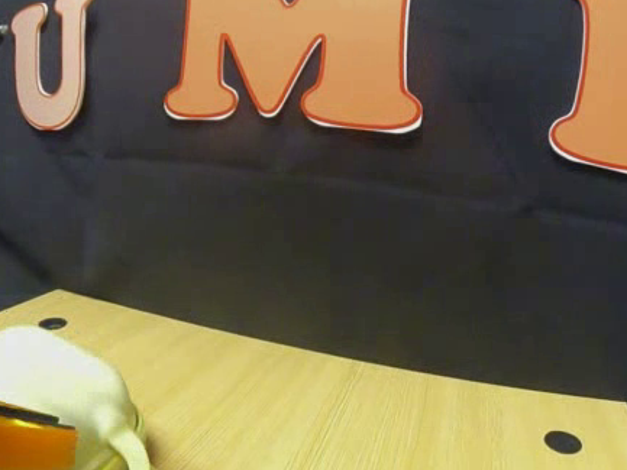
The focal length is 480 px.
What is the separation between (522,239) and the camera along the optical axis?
546 millimetres

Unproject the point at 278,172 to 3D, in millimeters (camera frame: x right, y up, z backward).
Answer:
(-44, 95, -625)

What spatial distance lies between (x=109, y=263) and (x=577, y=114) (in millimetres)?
761

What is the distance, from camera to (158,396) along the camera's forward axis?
0.559 m

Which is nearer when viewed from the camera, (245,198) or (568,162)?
(568,162)

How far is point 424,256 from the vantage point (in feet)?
1.963

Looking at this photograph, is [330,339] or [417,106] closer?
[417,106]

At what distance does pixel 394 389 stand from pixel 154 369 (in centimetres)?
34.3

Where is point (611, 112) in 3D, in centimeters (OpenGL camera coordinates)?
(33.4, 17.7, -45.5)

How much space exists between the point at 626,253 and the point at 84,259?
0.863m

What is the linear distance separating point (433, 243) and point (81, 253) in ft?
2.026

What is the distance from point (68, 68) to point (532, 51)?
26.60 inches

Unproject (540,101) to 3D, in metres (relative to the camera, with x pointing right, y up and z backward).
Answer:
(0.253, 0.182, -0.483)

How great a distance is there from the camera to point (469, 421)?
0.540 m

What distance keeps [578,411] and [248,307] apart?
528 mm

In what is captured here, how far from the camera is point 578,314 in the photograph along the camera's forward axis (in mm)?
547

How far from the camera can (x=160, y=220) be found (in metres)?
0.722

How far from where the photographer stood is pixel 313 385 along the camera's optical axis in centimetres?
61.8

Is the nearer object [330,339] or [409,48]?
[409,48]

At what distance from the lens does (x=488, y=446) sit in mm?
487

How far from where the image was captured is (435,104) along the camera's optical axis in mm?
528
